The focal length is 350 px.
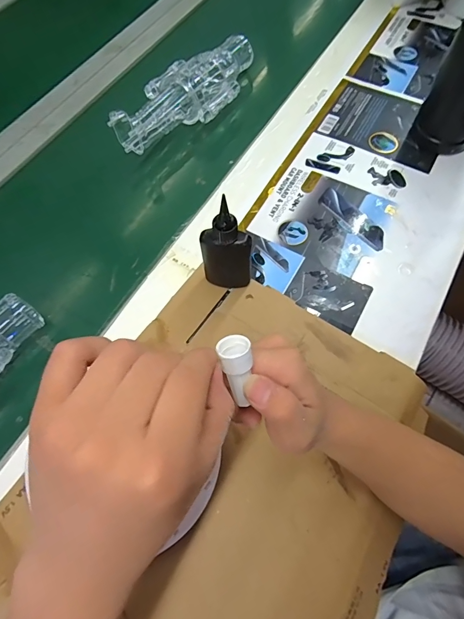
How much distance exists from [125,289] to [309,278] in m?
0.24

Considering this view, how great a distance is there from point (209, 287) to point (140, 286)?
0.09 m

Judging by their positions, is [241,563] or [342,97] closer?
[241,563]

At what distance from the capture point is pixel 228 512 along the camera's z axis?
0.34m

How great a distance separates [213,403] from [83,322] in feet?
1.01

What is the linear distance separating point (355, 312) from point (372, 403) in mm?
109

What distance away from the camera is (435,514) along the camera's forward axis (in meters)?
0.33

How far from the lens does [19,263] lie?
1.691 feet

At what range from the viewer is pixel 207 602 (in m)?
0.31

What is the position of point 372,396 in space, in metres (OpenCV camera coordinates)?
(0.153, 0.095, 0.382)

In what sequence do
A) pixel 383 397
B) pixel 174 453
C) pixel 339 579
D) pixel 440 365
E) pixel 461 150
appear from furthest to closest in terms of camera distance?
1. pixel 440 365
2. pixel 461 150
3. pixel 383 397
4. pixel 339 579
5. pixel 174 453

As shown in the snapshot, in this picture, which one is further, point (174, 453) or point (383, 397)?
point (383, 397)

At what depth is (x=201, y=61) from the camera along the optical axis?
557mm

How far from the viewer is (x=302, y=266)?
1.502 ft

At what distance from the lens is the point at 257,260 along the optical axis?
46.6cm

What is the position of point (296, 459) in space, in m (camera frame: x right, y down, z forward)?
(0.066, 0.153, 0.359)

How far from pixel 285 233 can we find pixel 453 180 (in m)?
0.26

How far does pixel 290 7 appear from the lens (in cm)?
104.7

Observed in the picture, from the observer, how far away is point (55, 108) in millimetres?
618

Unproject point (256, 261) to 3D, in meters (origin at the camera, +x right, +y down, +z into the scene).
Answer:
(0.032, -0.063, 0.465)

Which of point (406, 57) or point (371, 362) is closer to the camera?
point (371, 362)

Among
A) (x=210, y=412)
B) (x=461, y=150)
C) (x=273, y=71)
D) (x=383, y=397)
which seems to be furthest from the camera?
(x=273, y=71)

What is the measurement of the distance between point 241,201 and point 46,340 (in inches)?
12.52
